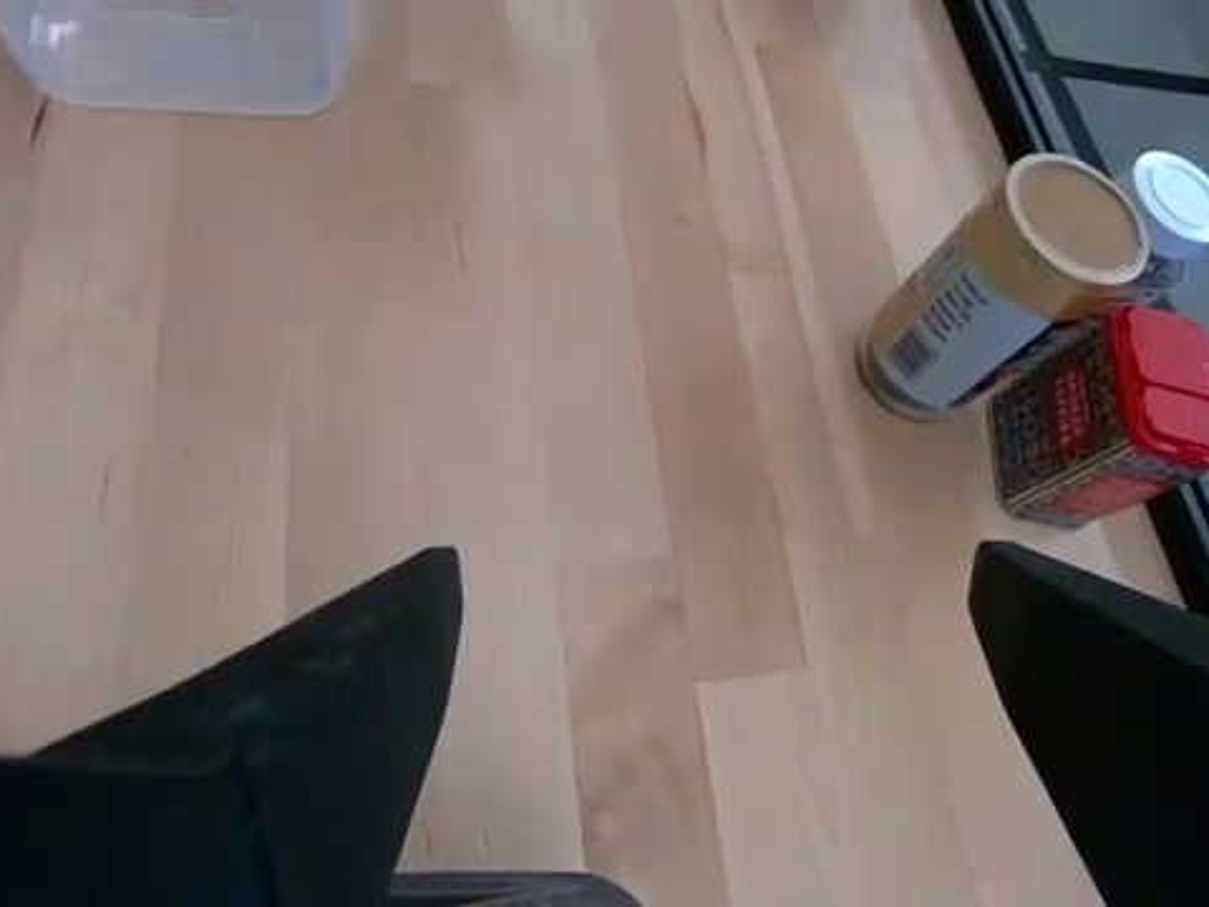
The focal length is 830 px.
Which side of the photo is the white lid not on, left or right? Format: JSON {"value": "left"}
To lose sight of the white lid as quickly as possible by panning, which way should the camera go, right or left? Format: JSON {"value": "left"}
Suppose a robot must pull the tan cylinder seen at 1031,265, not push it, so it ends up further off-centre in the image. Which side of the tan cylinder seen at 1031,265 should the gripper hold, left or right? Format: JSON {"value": "right"}
